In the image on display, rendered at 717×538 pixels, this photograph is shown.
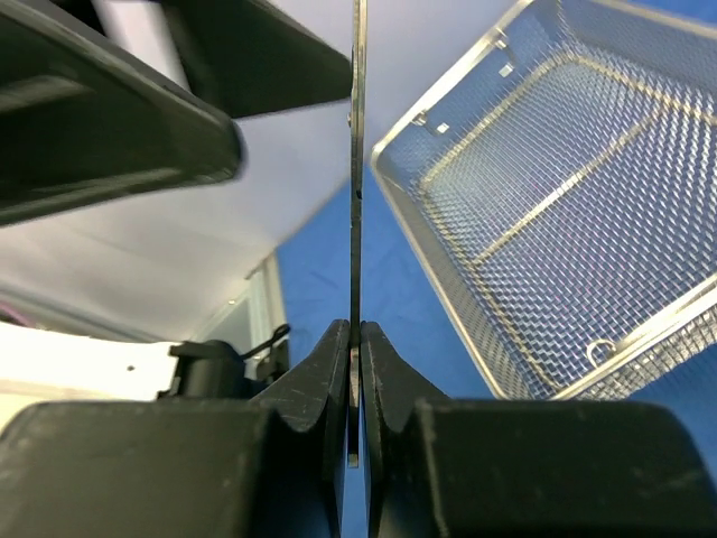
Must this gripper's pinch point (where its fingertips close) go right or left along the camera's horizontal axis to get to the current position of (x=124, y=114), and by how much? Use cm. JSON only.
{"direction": "left", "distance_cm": 4.4}

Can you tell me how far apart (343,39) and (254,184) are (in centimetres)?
22.7

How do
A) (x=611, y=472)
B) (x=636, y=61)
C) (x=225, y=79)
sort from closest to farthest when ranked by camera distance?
1. (x=611, y=472)
2. (x=225, y=79)
3. (x=636, y=61)

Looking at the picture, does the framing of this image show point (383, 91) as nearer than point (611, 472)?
No

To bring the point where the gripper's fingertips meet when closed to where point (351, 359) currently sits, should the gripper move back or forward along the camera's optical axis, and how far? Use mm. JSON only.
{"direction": "back", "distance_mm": 31}

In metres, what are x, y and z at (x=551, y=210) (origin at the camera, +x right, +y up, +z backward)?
(0.170, 0.050, -0.382)

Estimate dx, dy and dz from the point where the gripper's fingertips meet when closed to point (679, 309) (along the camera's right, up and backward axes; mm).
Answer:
(168, -3, -73)

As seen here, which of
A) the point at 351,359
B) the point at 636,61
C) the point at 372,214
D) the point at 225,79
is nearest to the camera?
the point at 351,359

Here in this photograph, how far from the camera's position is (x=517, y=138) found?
450 mm

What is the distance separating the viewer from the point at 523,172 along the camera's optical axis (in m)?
0.42

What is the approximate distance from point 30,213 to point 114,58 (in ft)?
0.14

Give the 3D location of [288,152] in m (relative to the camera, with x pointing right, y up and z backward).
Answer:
(-0.094, 0.159, -0.613)

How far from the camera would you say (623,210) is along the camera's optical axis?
0.34m

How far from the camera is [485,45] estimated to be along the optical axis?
451 mm

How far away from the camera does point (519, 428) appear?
32 mm

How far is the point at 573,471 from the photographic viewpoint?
3.0cm

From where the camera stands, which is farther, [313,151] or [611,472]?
[313,151]

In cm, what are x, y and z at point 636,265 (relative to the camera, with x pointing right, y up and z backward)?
(20.0, 0.2, -31.2)

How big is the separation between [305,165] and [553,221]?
368 mm

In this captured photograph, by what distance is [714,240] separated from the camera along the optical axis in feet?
0.93

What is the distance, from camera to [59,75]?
0.09 metres

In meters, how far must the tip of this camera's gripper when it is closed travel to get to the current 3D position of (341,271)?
0.41

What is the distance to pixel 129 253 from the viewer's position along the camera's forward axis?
0.66 m

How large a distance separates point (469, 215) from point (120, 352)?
14.22 inches

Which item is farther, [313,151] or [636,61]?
[313,151]

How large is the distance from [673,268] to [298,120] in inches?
17.98

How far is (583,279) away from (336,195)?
40.0 centimetres
